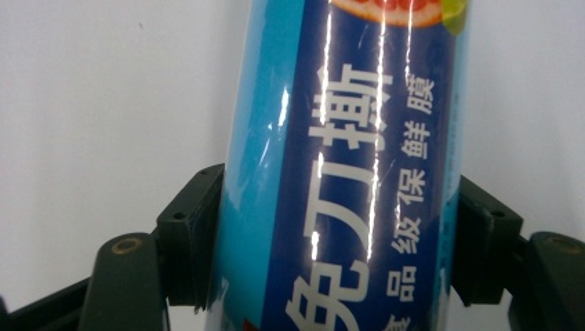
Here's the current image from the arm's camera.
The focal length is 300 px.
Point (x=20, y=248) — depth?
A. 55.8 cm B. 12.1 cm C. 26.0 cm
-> B. 12.1 cm
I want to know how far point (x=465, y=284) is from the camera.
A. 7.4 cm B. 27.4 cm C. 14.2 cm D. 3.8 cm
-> A. 7.4 cm
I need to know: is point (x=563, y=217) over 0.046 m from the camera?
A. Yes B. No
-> A. Yes
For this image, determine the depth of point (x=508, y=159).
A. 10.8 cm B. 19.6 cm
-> A. 10.8 cm
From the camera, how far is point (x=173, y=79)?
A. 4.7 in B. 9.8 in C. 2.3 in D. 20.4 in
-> A. 4.7 in
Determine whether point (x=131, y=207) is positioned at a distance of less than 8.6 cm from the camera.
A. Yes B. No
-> B. No
